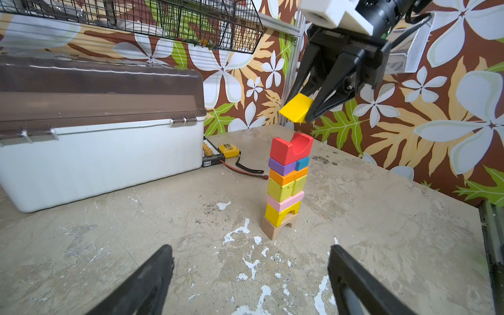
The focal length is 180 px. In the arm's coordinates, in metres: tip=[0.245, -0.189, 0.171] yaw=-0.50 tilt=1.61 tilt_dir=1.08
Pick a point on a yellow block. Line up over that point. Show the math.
Yellow block: pixel (295, 108)
Spot straight below the gripper: below the picture
Gap right in the picture ≈ 0.056 m
Gap up in the picture ≈ 0.167 m
Picture right, in the arm's axes = (cos(yaw), sin(yaw)) = (cos(-0.50), sin(-0.50)) = (0.878, -0.479)
Picture up, in the arm's axes = (-sin(yaw), cos(yaw)) = (0.479, 0.878)
Move = gap right × picture right + gap up × picture up = 0.056 × (0.878, -0.479) + 0.167 × (0.479, 0.878) = (0.129, 0.120) m
New position = tip + move = (0.245, -0.189) + (0.129, 0.120) = (0.374, -0.069) m
Length of the move = √(0.129² + 0.120²) = 0.176 m
Lined up before the move (within 0.02 m)? 0.176 ≥ 0.02, so no
